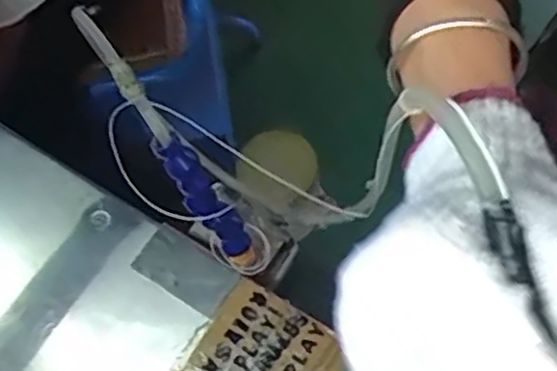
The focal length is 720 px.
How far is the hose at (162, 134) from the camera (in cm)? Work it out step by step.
Edge pixels: (71, 10), (253, 270)
True span ≈ 23.0 cm
Span in pixels = √((253 - 71)² + (270 - 10)²) = 317 px
Depth = focal length · true span / span in pixels = 720 · 23.0 / 317 = 52.2 cm
